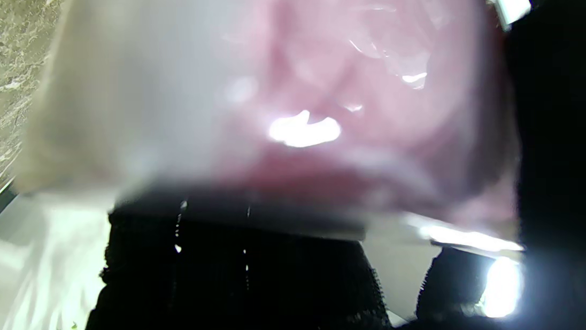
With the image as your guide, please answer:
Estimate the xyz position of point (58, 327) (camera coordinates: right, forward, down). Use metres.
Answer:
(-0.382, 0.461, 0.264)

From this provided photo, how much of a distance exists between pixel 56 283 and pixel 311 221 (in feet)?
1.884

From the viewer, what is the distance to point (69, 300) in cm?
47.6

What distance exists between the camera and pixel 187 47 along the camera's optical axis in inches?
4.37

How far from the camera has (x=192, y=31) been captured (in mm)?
113

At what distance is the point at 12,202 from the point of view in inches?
18.08

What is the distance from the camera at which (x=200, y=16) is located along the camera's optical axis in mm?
114

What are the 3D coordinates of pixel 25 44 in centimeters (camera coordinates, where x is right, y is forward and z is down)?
(-22.8, 23.9, -10.3)

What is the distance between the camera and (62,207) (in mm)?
495

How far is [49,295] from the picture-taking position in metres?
0.464

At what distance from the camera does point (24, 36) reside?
231mm

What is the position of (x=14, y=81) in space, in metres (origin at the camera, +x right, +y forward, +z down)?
(-0.257, 0.259, -0.077)

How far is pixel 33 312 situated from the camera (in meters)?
0.448
